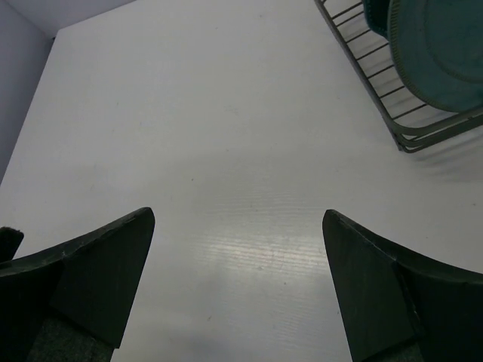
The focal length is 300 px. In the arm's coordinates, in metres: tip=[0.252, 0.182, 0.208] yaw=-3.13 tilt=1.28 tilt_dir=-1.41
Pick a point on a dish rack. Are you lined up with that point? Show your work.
Dish rack: at (418, 126)
Where the gripper would land, going straight down: (325, 257)
Error right in the picture ≈ 0.111 m
Error up in the picture ≈ 0.130 m
Picture right, in the arm's axes = (cos(yaw), sin(yaw)) = (cos(-3.13), sin(-3.13)) = (-1.000, -0.012)
Picture up, in the arm's axes = (-sin(yaw), cos(yaw)) = (0.012, -1.000)
Move = error right × picture right + error up × picture up = 0.111 × (-1.000, -0.012) + 0.130 × (0.012, -1.000) = (-0.109, -0.131) m
Goal = tip + move = (0.252, 0.182) + (-0.109, -0.131) = (0.143, 0.051) m
Distance to move = √((-0.109)² + (-0.131)²) = 0.170 m
Lined up (within 0.02 m)? 0.170 ≥ 0.02, so no
